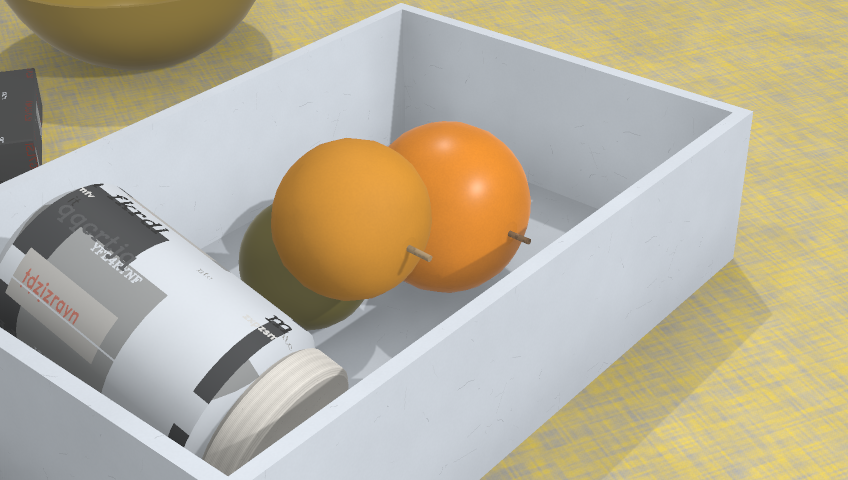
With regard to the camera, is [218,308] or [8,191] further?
[8,191]

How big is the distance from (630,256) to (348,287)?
115mm

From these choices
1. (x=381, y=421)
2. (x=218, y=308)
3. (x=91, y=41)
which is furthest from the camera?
(x=91, y=41)

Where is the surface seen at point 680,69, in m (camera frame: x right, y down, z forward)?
(0.153, -0.102, 0.746)

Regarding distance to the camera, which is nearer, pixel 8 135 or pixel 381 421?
pixel 381 421

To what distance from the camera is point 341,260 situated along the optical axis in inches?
17.42

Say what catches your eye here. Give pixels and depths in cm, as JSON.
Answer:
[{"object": "jar", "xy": [160, 327], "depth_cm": 40.9}]

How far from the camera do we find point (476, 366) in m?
0.424

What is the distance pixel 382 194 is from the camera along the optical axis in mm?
443

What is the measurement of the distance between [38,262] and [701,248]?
27.7cm

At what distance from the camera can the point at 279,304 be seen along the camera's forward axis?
500mm

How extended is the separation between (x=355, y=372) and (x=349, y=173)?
0.098 metres

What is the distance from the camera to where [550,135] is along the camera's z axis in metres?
0.607

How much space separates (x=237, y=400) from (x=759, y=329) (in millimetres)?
238

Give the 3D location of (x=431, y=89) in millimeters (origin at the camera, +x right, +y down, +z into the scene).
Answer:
(4, -78, 648)

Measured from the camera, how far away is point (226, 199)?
1.920ft

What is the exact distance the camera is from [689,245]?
53.0cm

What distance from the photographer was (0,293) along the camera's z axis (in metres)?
0.430
